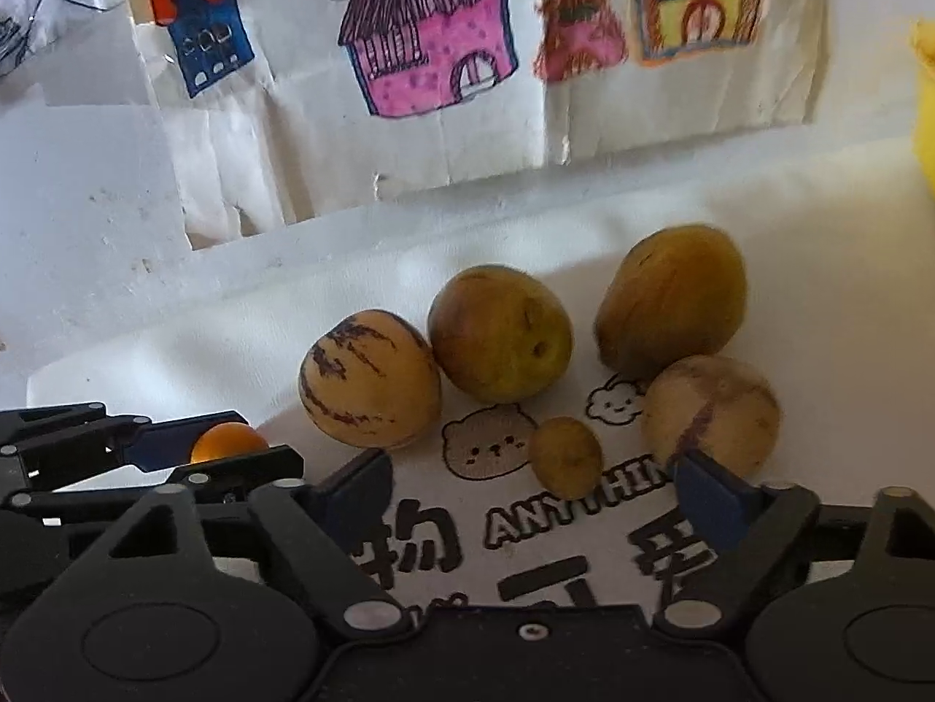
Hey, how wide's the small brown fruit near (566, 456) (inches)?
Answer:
around 1.0 inches
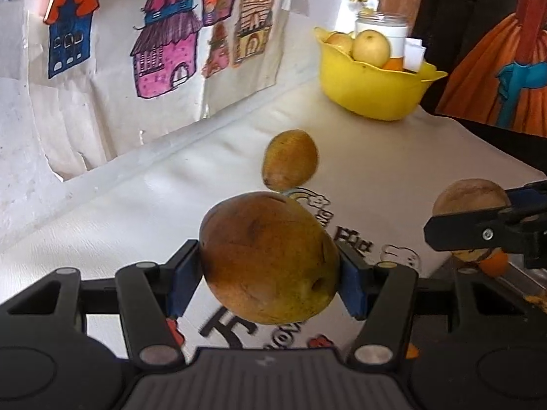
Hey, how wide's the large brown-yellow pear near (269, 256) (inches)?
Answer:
around 2.0 inches
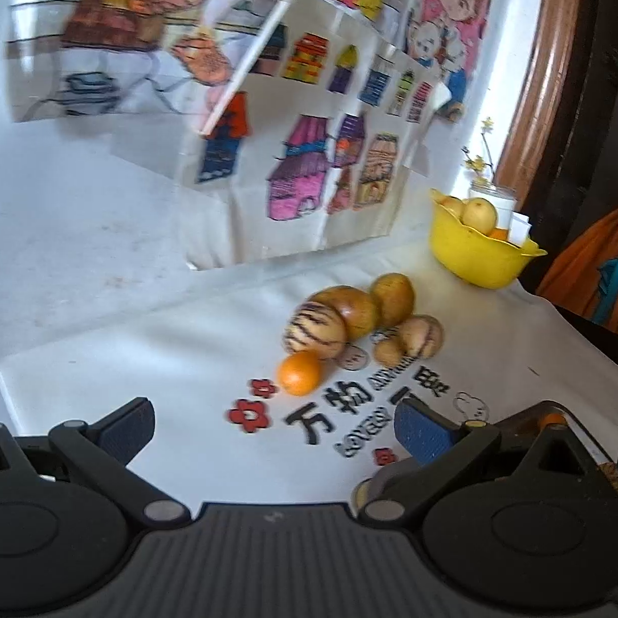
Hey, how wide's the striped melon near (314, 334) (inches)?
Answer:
around 2.1 inches
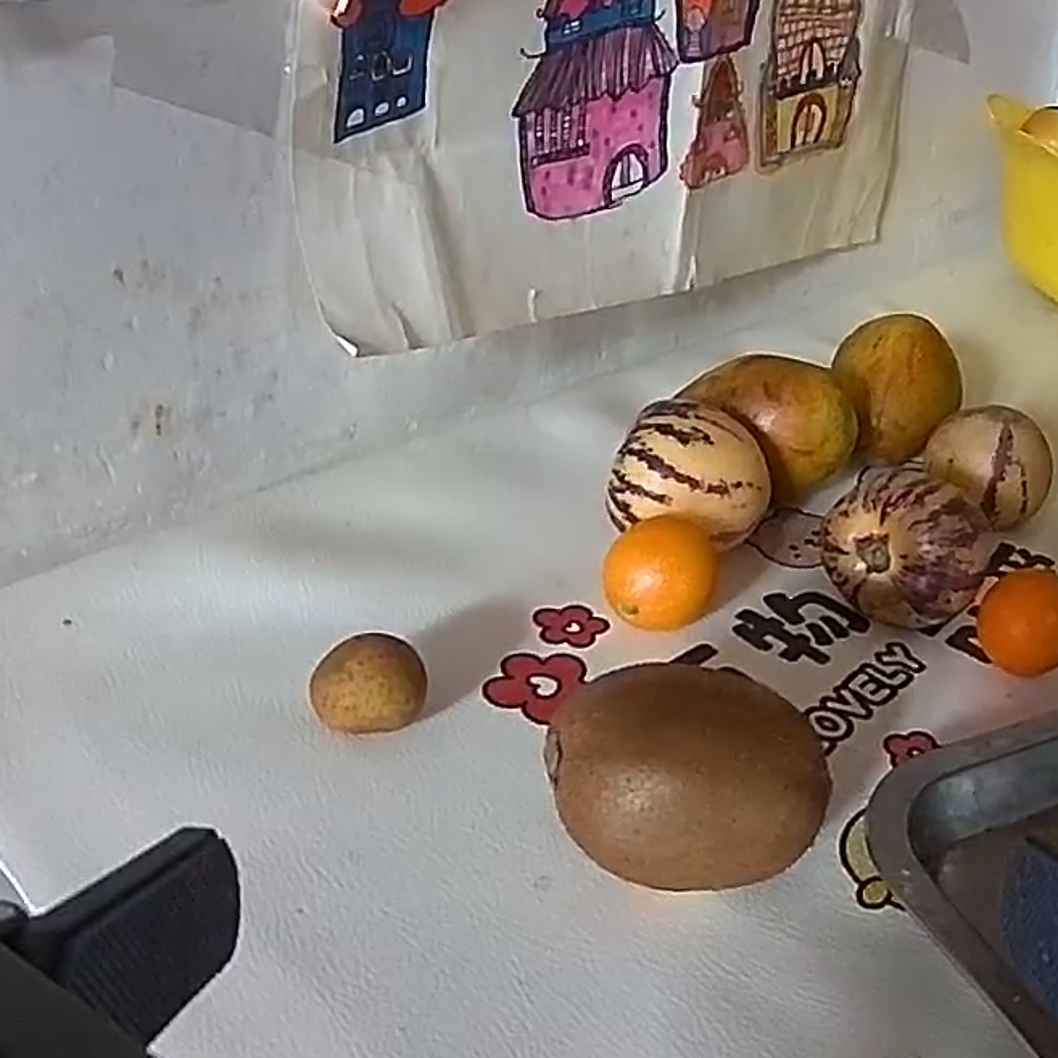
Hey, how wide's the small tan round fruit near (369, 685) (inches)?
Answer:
around 1.2 inches
